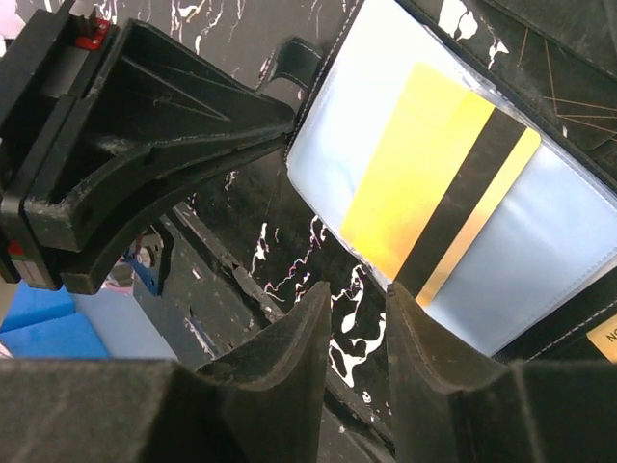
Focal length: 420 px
Question: From the gripper, is the gold credit card located at (453, 153) toward the left or right edge of the image?
A) right B) left
Answer: A)

Question: Looking at this image, if the gripper moves 6 cm forward, will the fingertips stop short of the gold credit card located at (453, 153)?
A) Yes B) No
Answer: B)

